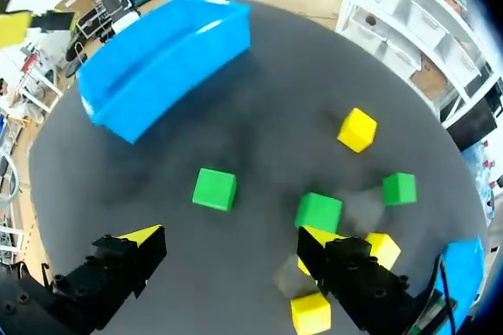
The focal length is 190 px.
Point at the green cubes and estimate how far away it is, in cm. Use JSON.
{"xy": [213, 188], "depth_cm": 14.9}
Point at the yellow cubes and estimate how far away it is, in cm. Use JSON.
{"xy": [356, 129], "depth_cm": 15.2}
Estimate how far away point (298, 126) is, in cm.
18.7
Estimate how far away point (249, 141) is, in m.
0.187
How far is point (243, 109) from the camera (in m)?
0.200
